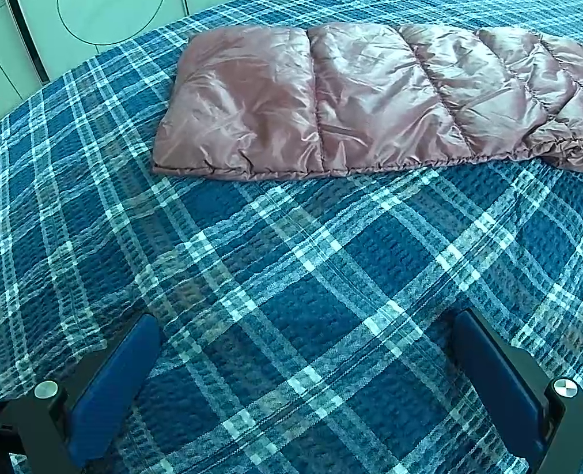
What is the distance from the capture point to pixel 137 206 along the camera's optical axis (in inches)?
7.38

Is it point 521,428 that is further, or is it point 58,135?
point 58,135

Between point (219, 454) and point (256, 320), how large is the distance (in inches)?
2.29

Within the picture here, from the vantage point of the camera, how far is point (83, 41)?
128.7cm

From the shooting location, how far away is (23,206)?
7.83 inches

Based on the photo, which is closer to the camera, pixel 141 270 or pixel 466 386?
pixel 466 386

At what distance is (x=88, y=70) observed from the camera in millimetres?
301

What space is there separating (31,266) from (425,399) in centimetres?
21.5

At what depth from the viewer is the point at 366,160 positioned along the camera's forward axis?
179 mm

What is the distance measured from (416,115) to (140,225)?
0.164 meters

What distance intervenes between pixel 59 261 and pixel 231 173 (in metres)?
0.112

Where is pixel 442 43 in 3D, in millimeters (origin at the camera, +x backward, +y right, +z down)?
(-230, 116, -149)

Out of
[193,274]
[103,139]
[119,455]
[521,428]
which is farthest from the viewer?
[103,139]

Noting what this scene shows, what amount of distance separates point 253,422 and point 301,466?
0.025 m

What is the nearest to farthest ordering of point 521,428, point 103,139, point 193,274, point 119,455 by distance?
point 521,428 < point 119,455 < point 193,274 < point 103,139

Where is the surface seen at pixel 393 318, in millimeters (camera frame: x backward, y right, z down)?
(-141, 42, 34)

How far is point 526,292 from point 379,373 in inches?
3.14

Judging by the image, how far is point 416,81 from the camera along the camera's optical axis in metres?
0.202

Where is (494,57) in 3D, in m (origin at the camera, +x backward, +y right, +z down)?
(-0.221, 0.159, -0.139)

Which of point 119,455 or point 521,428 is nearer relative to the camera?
point 521,428

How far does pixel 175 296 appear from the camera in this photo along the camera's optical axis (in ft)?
0.505

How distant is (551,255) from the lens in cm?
14.6

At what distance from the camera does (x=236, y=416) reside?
0.124m
